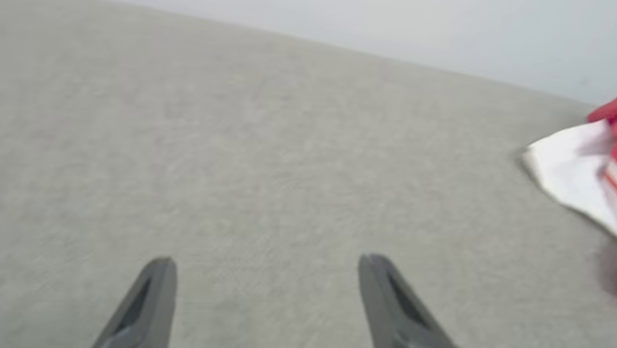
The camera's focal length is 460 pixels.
How far back from the lens is the point at 416,76? Depth: 38.5cm.
For the log: distance between the point at 130,238 and the point at 416,76? It comes to 27.5cm.
Given the point at 308,199 and the point at 424,52, return the one closer to the camera. The closer one is the point at 308,199.
